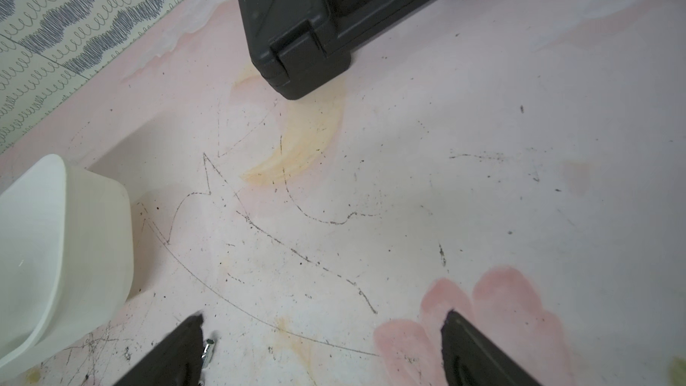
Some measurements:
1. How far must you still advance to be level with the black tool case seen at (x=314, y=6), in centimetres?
15.6
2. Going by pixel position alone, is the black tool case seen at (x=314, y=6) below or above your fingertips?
above
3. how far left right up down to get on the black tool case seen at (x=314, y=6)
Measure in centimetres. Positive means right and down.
(-0.6, -11.2)
